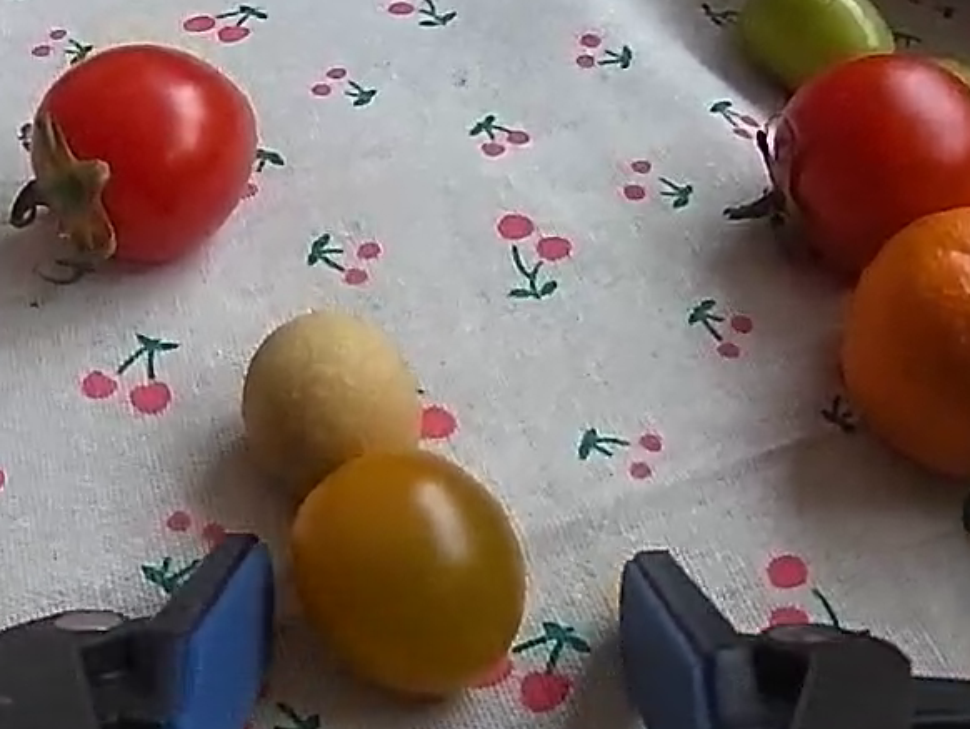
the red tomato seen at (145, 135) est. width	3.7 cm
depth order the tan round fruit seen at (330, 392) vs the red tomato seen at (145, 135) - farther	The red tomato
